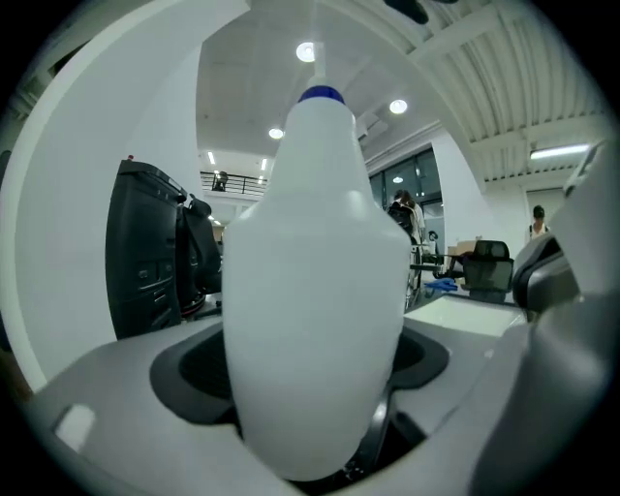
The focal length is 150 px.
For the spot at pixel 422,142 versus the spot at pixel 386,161, the deeper object is the spot at pixel 386,161.
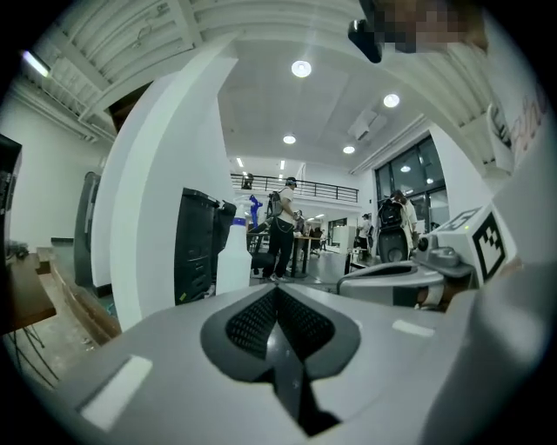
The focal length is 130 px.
For the bottle seen at 232,270 versus the spot at pixel 331,189, the deeper object is the spot at pixel 331,189.
